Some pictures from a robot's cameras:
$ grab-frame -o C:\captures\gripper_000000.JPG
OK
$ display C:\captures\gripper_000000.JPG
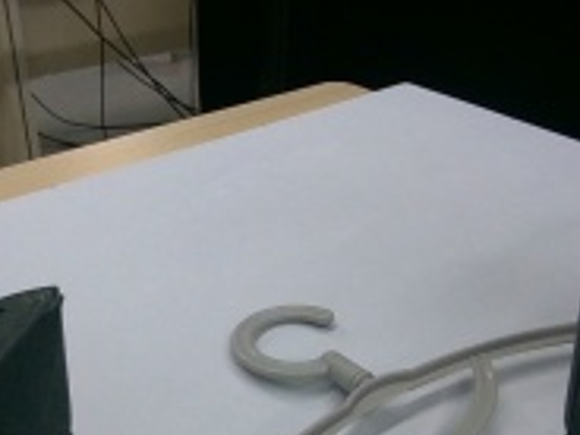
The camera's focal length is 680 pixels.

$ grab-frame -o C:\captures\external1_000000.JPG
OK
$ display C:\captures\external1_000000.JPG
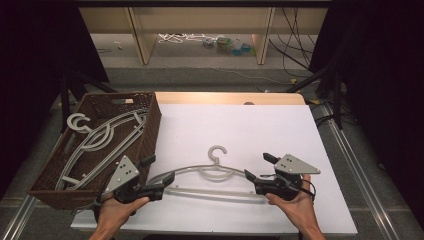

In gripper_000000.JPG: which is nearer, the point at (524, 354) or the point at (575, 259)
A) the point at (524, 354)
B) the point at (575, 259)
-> A
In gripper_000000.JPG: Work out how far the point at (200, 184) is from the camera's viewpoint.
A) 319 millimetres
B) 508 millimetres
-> B
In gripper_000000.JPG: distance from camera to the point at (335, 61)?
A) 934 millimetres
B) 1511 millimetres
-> B
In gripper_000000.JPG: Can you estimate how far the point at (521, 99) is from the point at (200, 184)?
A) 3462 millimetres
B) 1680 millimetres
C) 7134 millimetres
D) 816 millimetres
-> D
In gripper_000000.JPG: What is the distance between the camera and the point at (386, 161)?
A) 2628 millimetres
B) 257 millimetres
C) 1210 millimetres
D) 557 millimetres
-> D
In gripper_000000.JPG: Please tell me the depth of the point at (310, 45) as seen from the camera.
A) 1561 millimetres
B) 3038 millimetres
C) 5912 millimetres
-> A
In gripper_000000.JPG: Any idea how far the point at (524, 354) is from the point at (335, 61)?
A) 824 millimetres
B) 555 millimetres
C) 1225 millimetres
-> C
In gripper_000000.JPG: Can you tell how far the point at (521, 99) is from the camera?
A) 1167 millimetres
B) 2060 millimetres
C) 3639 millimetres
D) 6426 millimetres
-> A
